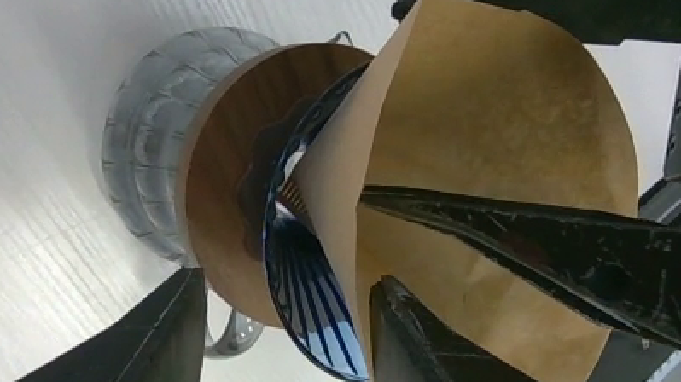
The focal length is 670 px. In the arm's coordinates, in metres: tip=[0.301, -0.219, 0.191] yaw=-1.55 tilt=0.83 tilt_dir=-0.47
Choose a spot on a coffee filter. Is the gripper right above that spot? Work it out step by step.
Coffee filter: pixel (511, 138)
Going straight down, the gripper lands at: (185, 235)
Error right in the image ≈ 0.065 m
Error up in the image ≈ 0.032 m
Image right, in the arm's axes = (cos(yaw), sin(yaw)) = (cos(-1.55), sin(-1.55)) = (0.021, -1.000)
Image up, in the arm's axes = (-sin(yaw), cos(yaw)) = (1.000, 0.021)
Move = error right × image right + error up × image up = 0.065 × (0.021, -1.000) + 0.032 × (1.000, 0.021) = (0.033, -0.064) m
Target = tip + move = (0.301, -0.219) + (0.033, -0.064) = (0.334, -0.283) m
Length of the move = √(0.033² + (-0.064)²) = 0.072 m
Lined up (within 0.02 m)? 0.072 ≥ 0.02, so no
